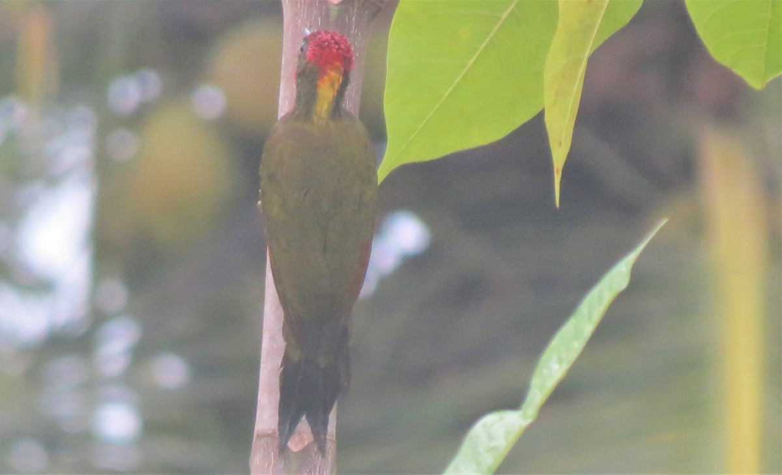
How wide is the woodpecker at 319,231, for grasping purposes? Report lengths in cm. Roughly is fine. Digits only. 6
What is the longest measurement of the woodpecker at 319,231? Report lengths in cm. Roughly is fine. Digits only. 22
